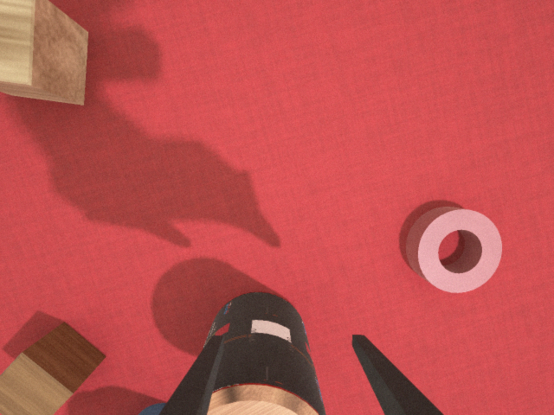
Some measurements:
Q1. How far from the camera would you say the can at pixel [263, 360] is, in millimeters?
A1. 144 millimeters.

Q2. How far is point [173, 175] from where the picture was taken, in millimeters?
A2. 221 millimeters.

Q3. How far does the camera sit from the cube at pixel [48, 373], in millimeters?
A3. 192 millimeters.

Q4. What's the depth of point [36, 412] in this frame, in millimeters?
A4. 193 millimeters.

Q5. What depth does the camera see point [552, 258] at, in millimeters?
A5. 237 millimeters.

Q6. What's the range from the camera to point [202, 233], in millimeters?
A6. 226 millimeters.

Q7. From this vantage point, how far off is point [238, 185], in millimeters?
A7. 223 millimeters.

